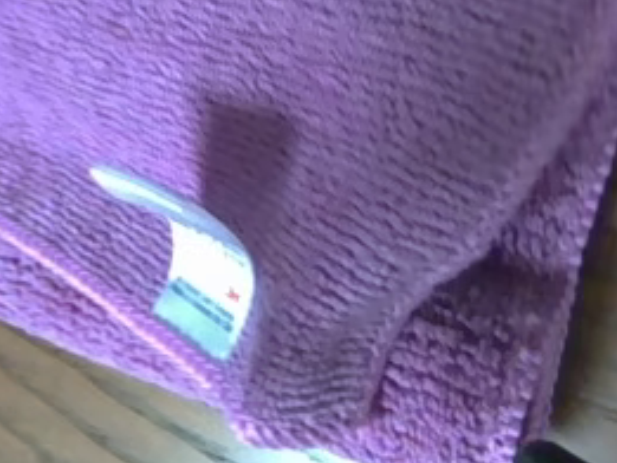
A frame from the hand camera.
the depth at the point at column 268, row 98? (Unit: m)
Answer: 0.117 m
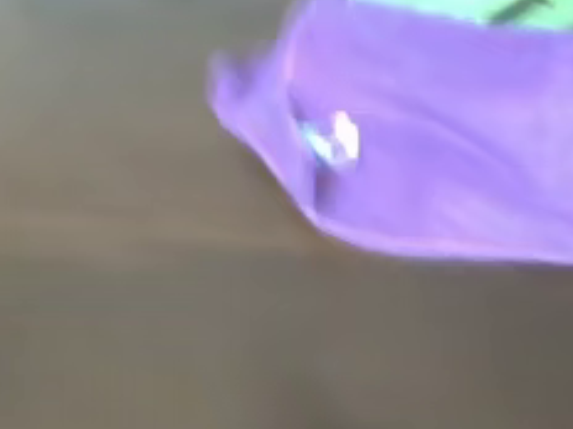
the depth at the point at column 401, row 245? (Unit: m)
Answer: 0.347 m
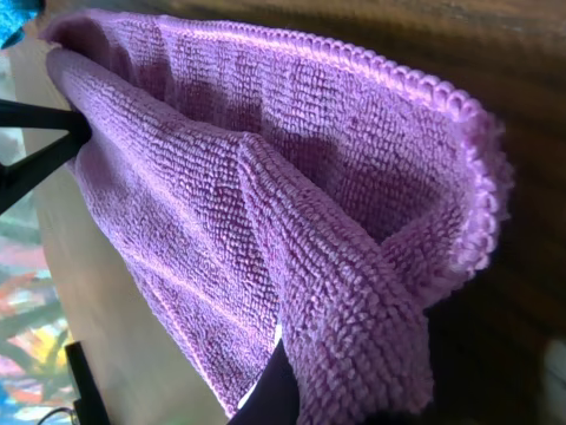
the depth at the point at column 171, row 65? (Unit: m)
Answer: 0.144 m
